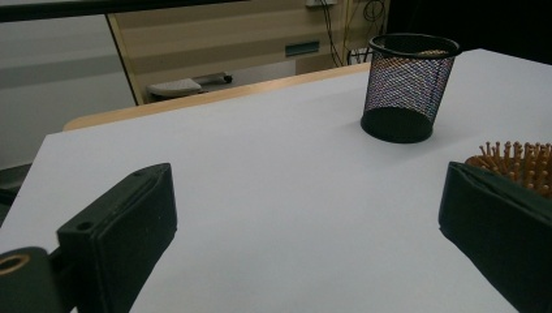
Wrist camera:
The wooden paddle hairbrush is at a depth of 23.1 centimeters.
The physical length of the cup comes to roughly 12.4 centimeters.
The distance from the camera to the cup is 26.0 centimeters.
